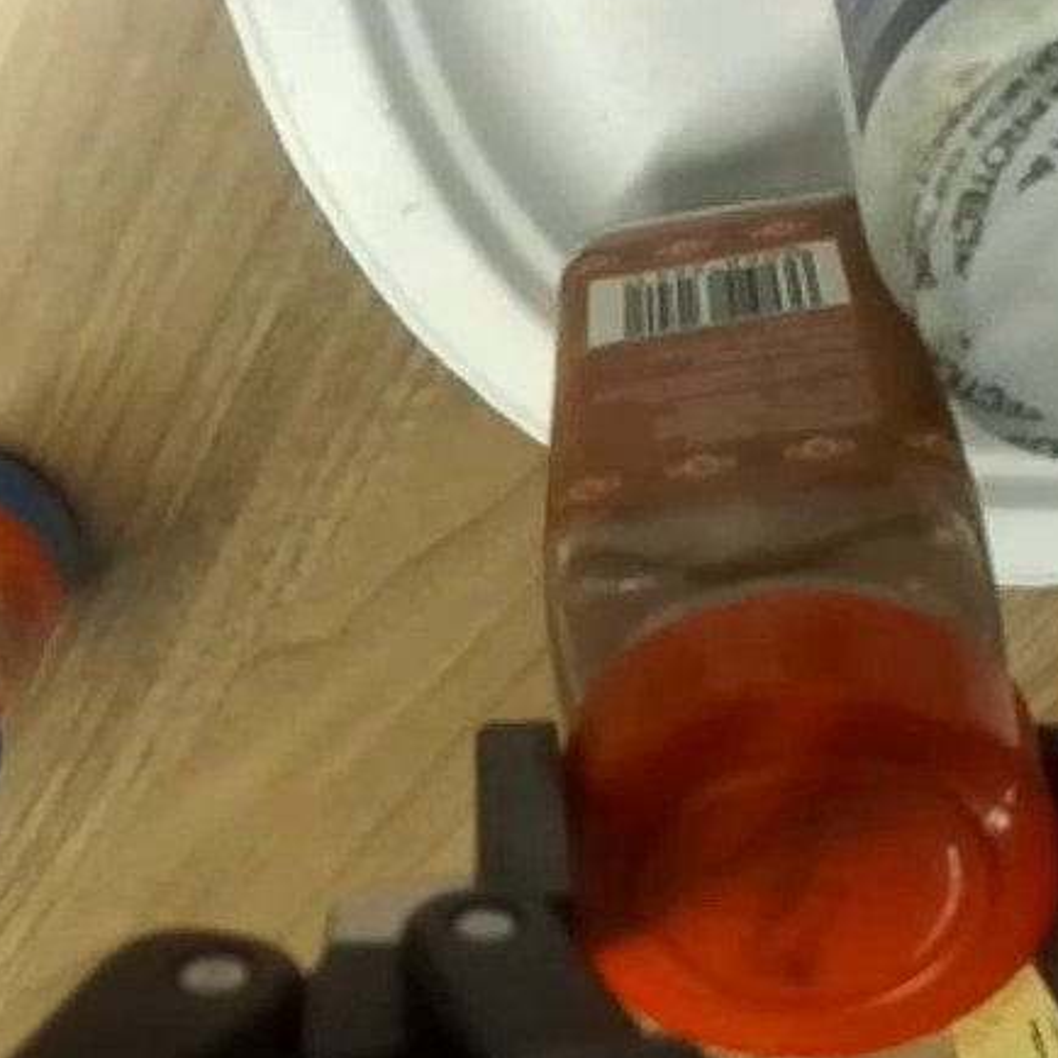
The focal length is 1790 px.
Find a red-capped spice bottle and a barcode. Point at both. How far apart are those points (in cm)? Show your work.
Red-capped spice bottle: at (820, 839), depth ~ 15.2 cm
Barcode: at (766, 284), depth ~ 19.8 cm
Gap across the image ~ 5.5 cm
Depth gap = 19.8 - 15.2 = 4.6 cm
Total distance = sqrt(gap across the image**2 + depth gap**2) = sqrt(5.5**2 + 4.6**2) = 7.2 cm
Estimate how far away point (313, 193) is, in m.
0.25
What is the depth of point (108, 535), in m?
0.29
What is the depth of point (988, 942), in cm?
15.5
